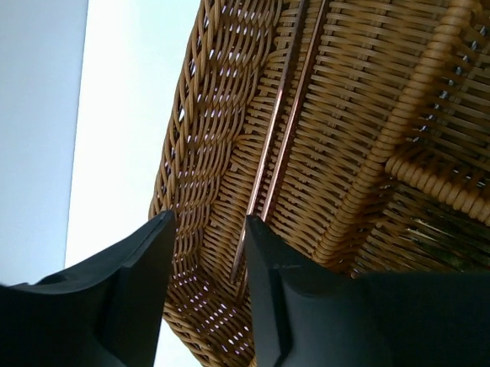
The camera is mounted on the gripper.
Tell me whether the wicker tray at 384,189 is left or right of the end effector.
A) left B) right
B
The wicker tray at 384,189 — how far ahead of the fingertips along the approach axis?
1.9 centimetres
